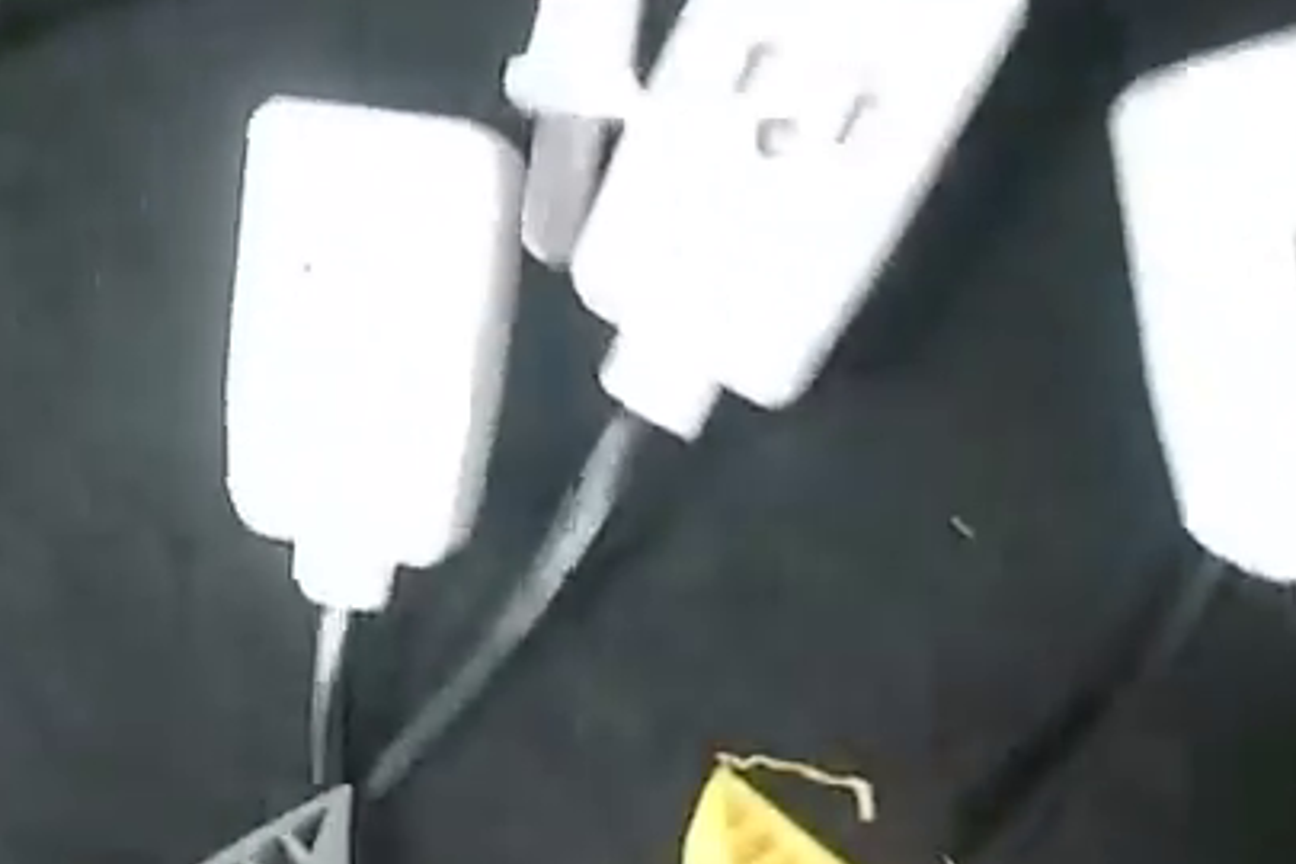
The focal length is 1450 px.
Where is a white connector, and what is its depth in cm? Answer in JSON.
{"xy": [836, 46], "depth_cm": 14.6}
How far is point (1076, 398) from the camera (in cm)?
16.5
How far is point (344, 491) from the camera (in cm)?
17.4
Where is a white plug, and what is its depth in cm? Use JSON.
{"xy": [382, 216], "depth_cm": 16.5}
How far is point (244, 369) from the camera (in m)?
0.17
